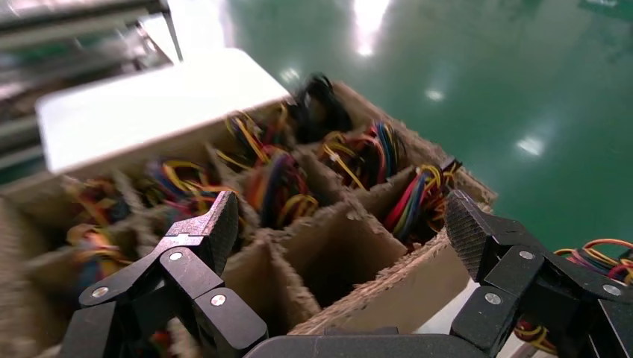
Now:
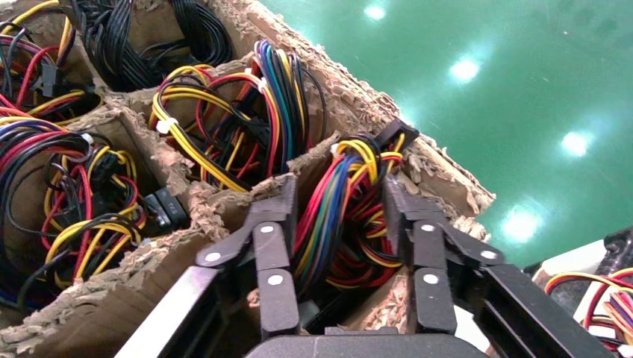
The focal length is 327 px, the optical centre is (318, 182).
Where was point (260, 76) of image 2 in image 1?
[374, 138]
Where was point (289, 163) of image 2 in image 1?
[387, 179]
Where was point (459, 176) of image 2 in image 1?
[477, 184]
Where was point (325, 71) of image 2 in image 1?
[407, 136]
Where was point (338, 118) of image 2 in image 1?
[412, 158]
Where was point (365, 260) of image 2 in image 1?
[428, 230]
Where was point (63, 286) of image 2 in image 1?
[286, 226]
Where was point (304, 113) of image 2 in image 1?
[396, 155]
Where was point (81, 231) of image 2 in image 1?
[300, 199]
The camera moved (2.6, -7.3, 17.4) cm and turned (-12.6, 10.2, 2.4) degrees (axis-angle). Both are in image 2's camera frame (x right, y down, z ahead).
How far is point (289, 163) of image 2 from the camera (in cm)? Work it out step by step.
Same point in image 1: (387, 179)
Lens distortion: small
Without the rotation = (387, 179) rotated by (12.6, -10.2, -2.4) degrees = (327, 105)
Disparity in y = 105 - 163 = -58 px
Pixels from centre = 105 - 182 = -77 px
Depth = (focal length * move down - pixels from centre * move ahead) / disparity = (327 * (-7.3) - (-77) * 17.4) / (-58) = (-2387.1 - (-1339.8)) / (-58) = -1047.3 / (-58) = 18.1 cm
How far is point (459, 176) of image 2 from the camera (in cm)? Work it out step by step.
Same point in image 1: (477, 184)
Lens distortion: small
Without the rotation = (477, 184) rotated by (12.6, -10.2, -2.4) degrees = (411, 108)
Disparity in y = 108 - 176 = -68 px
Pixels from centre = 108 - 182 = -74 px
Depth = (focal length * move down - pixels from centre * move ahead) / disparity = (327 * (-7.3) - (-74) * 17.4) / (-68) = (-2387.1 - (-1287.6)) / (-68) = -1099.5 / (-68) = 16.2 cm
